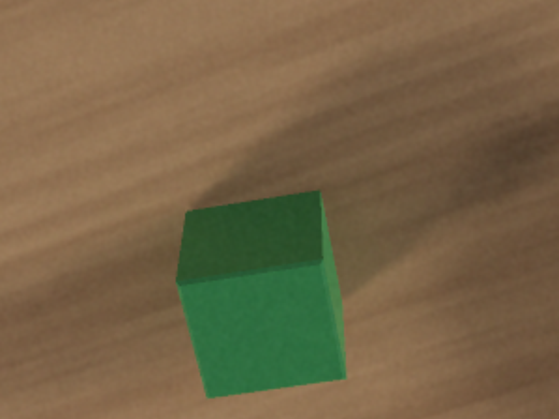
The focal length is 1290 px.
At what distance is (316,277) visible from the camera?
0.263 metres

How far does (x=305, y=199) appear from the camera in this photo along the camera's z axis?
28.4cm

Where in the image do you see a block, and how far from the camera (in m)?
(262, 294), 0.265 m

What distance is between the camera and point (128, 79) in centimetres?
27.5

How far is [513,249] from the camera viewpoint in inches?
11.60

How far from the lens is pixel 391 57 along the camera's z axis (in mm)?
271

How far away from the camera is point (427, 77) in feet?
0.898

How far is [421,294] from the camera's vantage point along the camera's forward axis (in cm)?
30.1

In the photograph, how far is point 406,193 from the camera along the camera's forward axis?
0.288 metres
